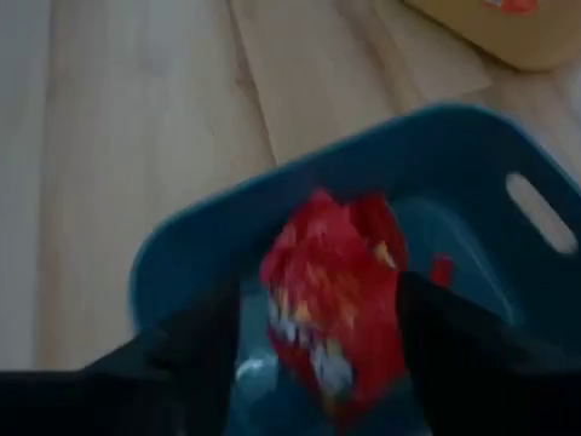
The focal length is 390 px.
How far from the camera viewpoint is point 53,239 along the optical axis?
0.21 m

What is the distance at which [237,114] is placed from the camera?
237mm

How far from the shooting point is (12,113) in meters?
0.25

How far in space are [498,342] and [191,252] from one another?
115 millimetres

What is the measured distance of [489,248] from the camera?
0.18 meters

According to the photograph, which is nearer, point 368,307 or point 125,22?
point 368,307

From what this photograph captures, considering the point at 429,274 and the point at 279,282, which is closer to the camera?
the point at 279,282

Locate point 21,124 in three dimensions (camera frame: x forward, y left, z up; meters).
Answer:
(0.248, 0.176, 0.061)

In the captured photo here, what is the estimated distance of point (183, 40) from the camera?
26.9 cm

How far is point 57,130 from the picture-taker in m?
0.24

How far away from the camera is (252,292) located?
0.18 meters

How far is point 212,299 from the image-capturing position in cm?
8.6

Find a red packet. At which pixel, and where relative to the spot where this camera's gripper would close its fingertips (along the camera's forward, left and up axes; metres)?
(337, 303), offset (0.031, -0.011, -0.011)

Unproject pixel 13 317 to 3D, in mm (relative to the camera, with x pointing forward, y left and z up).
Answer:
(192, 141, -51)

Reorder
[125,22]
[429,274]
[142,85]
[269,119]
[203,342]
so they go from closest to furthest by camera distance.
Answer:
[203,342], [429,274], [269,119], [142,85], [125,22]

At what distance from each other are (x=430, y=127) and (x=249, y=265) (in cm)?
9.7

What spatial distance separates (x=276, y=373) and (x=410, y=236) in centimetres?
9.0

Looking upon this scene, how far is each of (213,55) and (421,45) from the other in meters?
0.13
